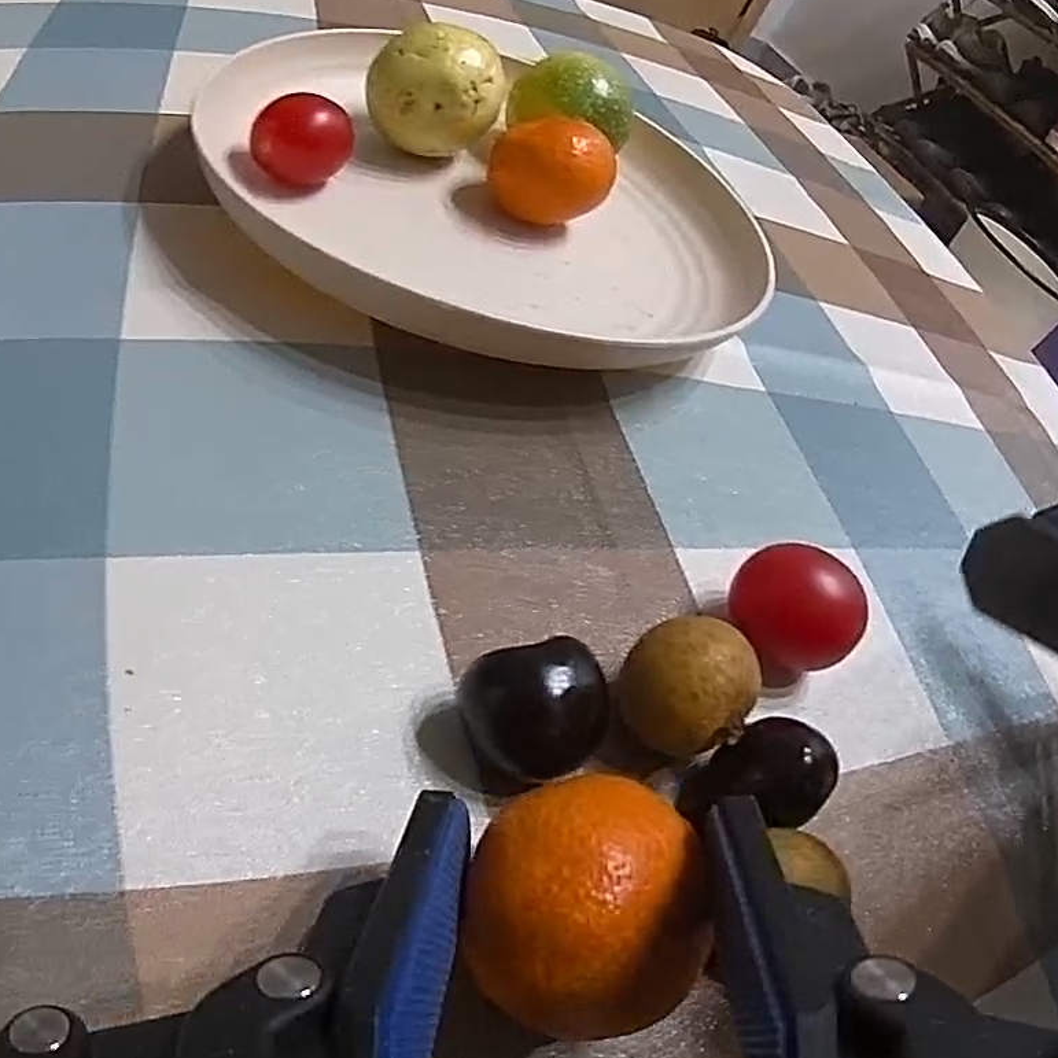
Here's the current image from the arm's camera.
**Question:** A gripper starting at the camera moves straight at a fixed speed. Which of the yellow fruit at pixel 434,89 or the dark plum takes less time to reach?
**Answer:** the dark plum

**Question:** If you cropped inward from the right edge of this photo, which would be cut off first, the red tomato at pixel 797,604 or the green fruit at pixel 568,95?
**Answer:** the red tomato

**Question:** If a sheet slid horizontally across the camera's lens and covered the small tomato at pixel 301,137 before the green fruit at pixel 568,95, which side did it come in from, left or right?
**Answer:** left

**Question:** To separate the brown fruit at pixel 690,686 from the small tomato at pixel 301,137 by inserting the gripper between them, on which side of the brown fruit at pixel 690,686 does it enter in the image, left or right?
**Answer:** left

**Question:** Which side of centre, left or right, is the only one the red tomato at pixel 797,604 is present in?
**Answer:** right

